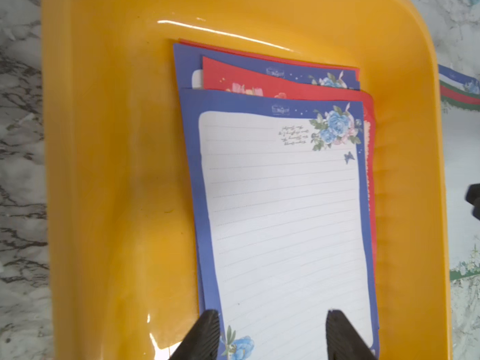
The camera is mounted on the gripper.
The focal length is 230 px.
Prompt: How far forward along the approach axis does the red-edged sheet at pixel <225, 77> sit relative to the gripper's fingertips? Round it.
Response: 5 inches

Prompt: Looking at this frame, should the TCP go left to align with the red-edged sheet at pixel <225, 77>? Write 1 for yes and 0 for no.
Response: 1

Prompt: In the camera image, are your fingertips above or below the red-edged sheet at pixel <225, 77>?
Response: below

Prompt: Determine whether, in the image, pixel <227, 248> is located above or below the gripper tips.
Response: above

